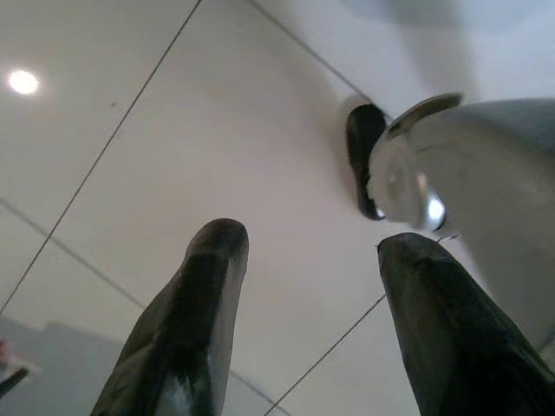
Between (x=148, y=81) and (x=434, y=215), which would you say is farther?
(x=148, y=81)

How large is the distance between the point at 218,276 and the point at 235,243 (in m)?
0.020

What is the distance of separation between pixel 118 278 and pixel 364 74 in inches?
22.14

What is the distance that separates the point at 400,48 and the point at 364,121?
0.122 metres

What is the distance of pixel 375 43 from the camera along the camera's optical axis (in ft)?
1.740

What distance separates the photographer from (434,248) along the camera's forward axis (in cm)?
8.4

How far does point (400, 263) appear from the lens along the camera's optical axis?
0.286 ft

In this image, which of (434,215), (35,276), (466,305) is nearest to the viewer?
(466,305)

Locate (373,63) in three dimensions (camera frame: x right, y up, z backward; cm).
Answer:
(14.4, 21.7, -53.6)

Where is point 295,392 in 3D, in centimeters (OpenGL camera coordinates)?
(3.4, -36.0, -68.8)

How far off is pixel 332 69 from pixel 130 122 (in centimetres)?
34.1

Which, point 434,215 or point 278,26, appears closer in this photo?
point 434,215

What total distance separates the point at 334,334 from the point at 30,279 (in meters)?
0.596

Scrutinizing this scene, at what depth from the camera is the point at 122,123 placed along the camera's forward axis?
0.597 metres

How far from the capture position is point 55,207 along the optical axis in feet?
2.140

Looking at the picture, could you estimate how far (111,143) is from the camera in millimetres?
610

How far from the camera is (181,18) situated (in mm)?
544

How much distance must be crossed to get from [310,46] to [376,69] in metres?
0.106

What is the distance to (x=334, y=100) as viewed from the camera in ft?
1.809

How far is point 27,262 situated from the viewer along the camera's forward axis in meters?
0.686

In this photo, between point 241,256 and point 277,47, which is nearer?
point 241,256

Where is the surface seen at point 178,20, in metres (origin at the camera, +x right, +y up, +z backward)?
(-0.153, 0.287, -0.545)

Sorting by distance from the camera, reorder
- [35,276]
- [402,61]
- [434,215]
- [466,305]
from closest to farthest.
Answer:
1. [466,305]
2. [434,215]
3. [402,61]
4. [35,276]
